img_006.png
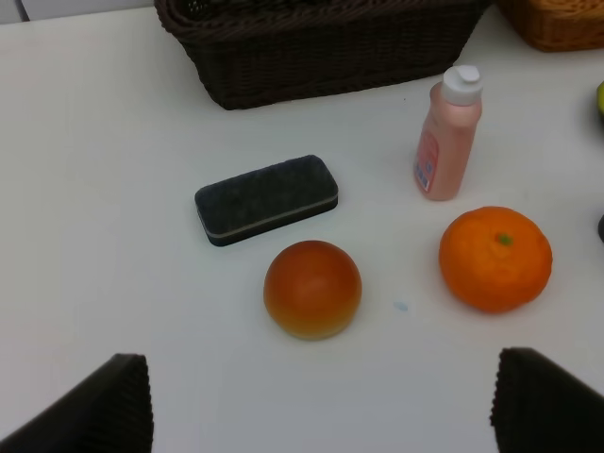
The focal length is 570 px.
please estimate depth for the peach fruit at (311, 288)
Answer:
around 13.3 inches
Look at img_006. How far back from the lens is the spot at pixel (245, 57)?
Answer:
around 17.6 inches
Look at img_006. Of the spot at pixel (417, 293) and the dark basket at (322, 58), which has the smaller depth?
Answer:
the spot at pixel (417, 293)
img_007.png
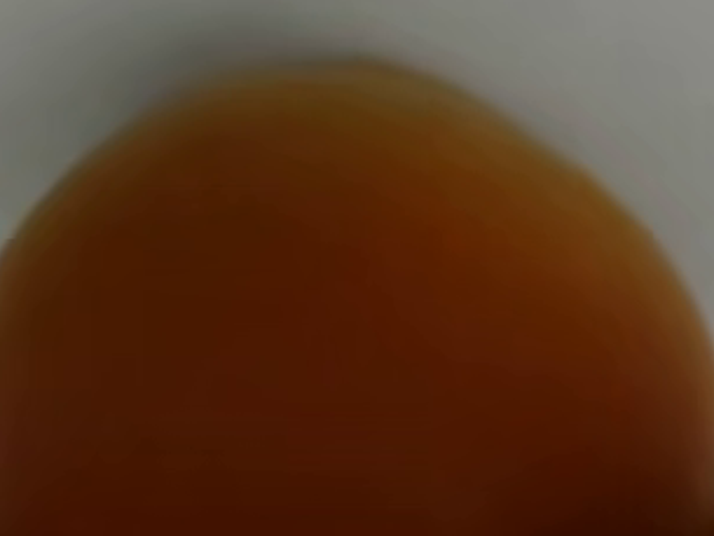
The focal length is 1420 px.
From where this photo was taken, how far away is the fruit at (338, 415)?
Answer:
around 3.7 inches
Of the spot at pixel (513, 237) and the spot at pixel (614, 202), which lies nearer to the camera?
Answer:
the spot at pixel (513, 237)
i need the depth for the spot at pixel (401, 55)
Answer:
around 4.8 inches
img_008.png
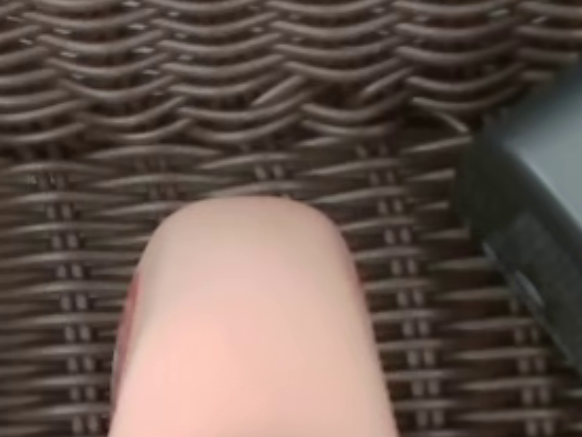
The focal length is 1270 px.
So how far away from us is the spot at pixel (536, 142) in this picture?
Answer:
around 7.0 inches
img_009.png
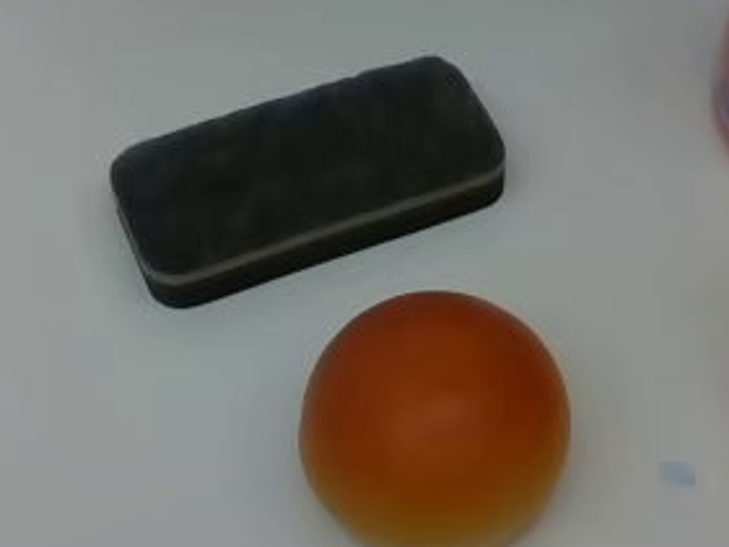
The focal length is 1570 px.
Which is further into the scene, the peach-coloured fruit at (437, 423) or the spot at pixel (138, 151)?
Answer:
the spot at pixel (138, 151)
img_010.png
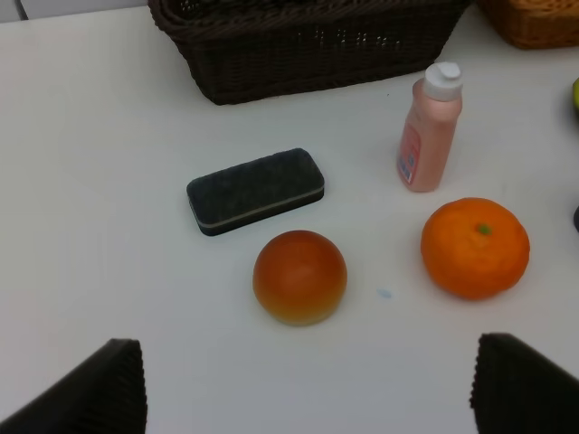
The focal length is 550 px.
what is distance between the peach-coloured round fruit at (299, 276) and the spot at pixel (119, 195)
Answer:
around 7.1 inches
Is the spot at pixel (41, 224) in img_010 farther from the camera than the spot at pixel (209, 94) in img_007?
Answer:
yes
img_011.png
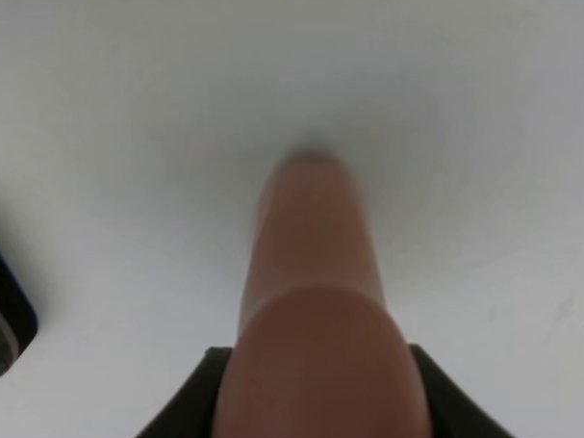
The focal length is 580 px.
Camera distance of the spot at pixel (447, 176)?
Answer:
around 5.7 inches
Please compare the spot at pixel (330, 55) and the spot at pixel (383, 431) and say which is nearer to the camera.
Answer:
the spot at pixel (383, 431)
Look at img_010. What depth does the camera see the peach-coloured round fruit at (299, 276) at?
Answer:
around 13.3 inches
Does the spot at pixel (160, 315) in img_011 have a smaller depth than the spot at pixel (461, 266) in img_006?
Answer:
yes
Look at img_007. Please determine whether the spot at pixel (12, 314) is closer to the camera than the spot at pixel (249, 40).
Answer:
yes
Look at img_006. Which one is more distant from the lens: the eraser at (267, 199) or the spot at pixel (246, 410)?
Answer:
the eraser at (267, 199)
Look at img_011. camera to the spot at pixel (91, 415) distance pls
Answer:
around 6.5 inches
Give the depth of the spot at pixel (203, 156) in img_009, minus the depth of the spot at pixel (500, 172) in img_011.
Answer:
11.0 inches
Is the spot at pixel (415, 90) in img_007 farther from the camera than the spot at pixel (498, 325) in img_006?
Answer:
no
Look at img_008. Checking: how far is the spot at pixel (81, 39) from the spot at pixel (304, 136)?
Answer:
around 1.9 inches
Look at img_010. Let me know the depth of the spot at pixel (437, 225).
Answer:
around 14.6 inches
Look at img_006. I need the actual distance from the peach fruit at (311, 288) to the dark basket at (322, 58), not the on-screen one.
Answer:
around 8.8 inches
